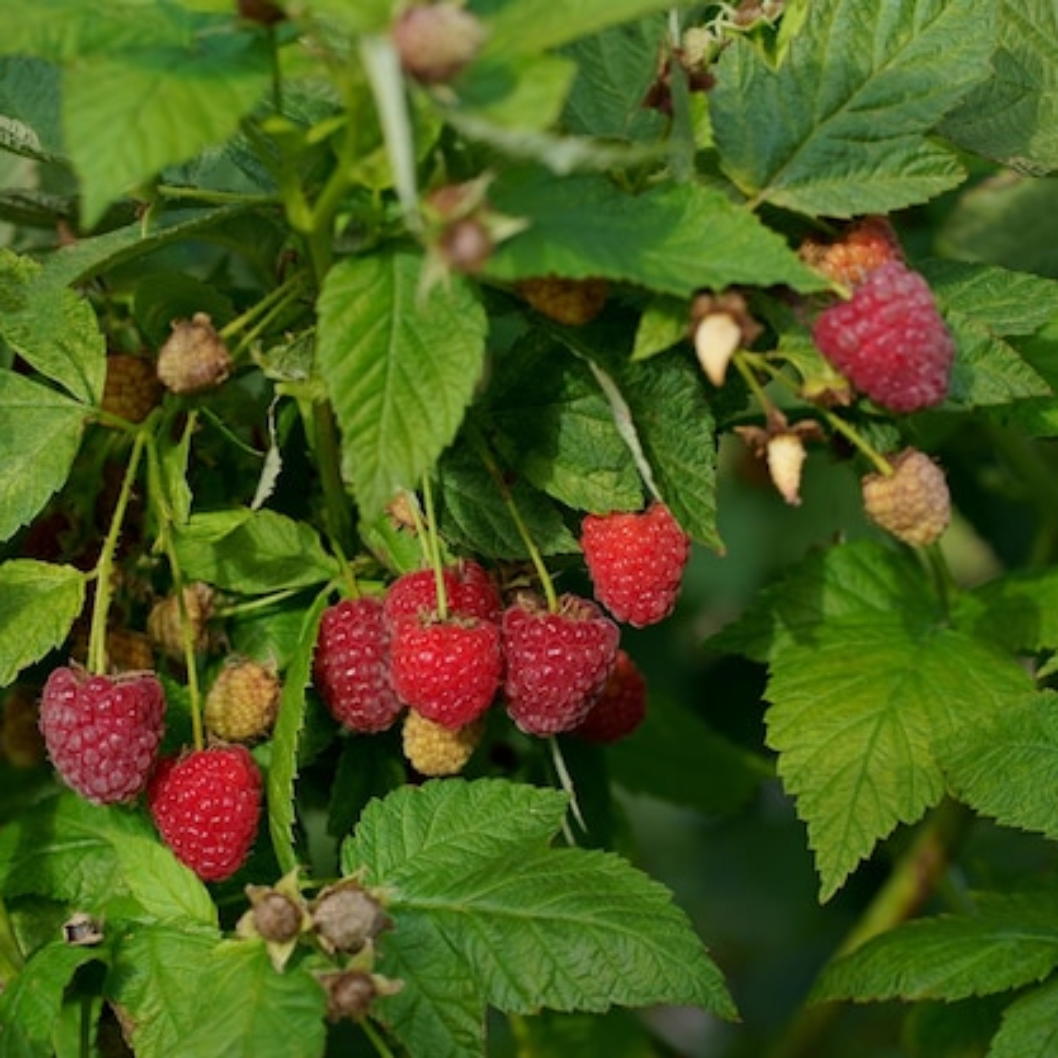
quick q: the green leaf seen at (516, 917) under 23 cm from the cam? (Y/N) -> N
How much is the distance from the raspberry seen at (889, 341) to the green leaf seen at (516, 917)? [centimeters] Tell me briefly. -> Just about 12.0 cm.
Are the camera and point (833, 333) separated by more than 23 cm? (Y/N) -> Y
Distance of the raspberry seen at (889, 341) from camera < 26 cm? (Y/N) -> N
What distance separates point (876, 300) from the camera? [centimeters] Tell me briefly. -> It's roughly 51.2 cm from the lens.
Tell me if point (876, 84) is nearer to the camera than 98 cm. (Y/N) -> Y
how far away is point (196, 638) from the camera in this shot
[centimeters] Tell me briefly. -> Its depth is about 57.0 cm.
